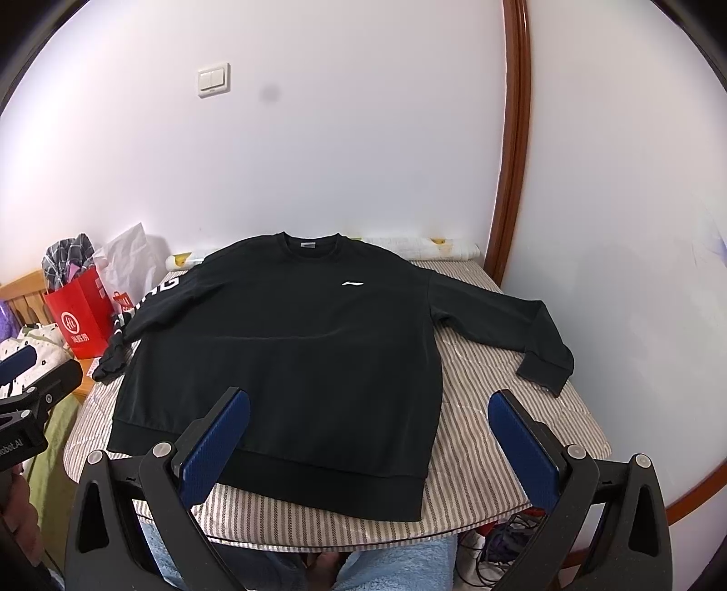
In this photo, of the spot at (x=425, y=381) and the plain sleeve located at (x=508, y=328), the one closer to the camera is the spot at (x=425, y=381).
Between the spot at (x=315, y=414) and the spot at (x=510, y=100), the one closer to the camera is the spot at (x=315, y=414).
The plain sleeve located at (x=508, y=328) and the spot at (x=434, y=499) sit about 363 mm from each other.
Seen from the camera, the spot at (x=515, y=125) lies at a depth of 548 mm.
